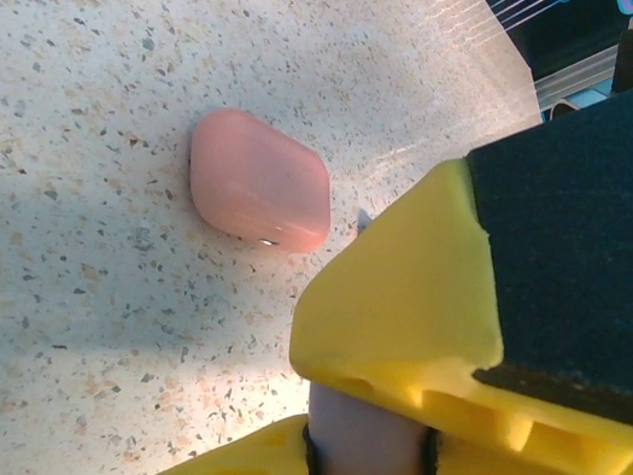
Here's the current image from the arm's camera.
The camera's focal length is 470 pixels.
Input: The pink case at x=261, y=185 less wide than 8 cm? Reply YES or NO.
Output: YES.
